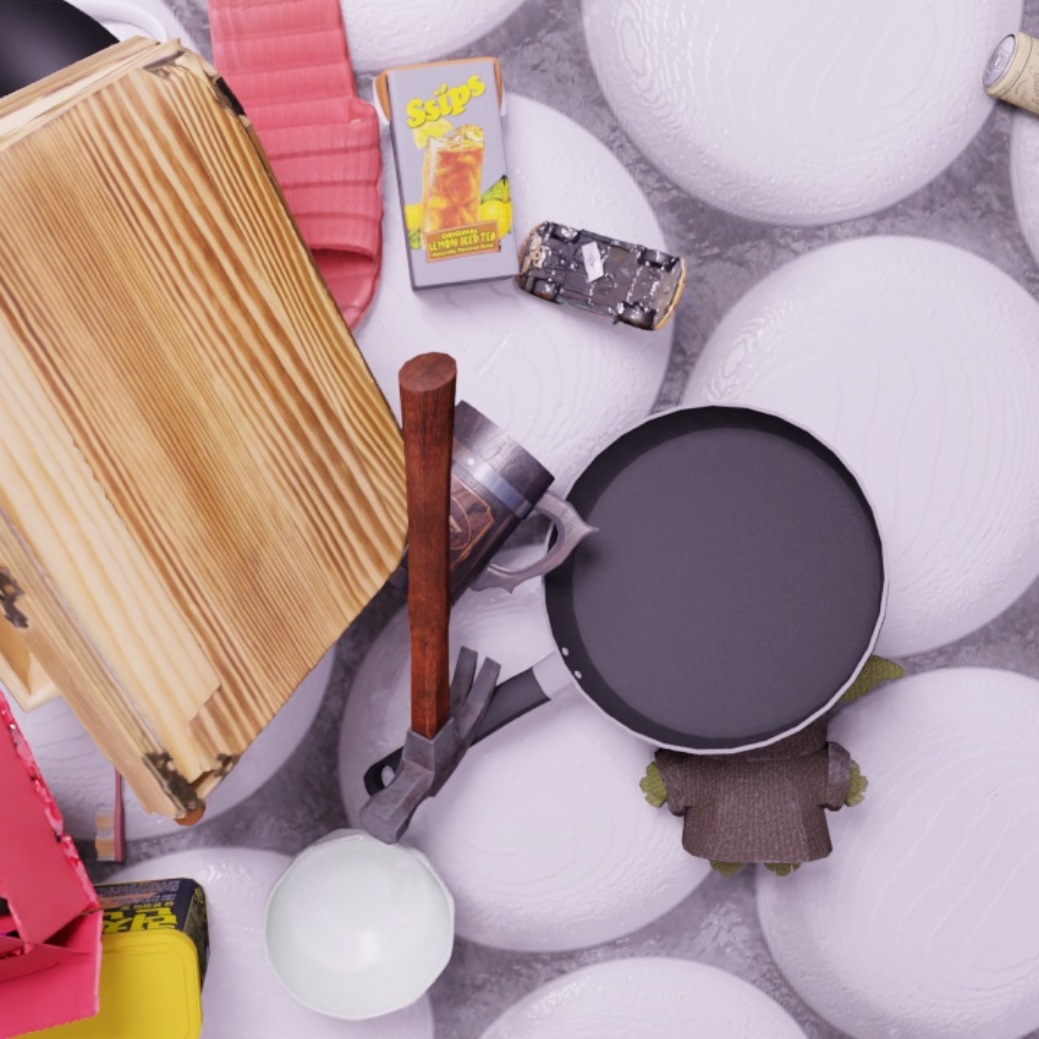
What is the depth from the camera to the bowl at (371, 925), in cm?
82.0
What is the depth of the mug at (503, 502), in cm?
78.7
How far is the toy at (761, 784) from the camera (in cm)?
82.5
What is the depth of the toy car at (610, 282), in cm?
79.1
